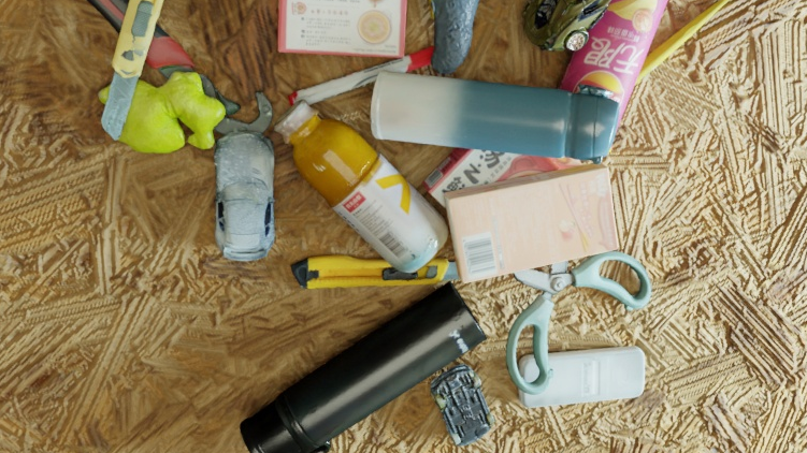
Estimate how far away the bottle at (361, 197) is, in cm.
91.4
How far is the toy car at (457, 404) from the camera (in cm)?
99.0
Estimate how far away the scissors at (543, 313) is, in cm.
99.8
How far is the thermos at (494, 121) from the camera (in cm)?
89.1
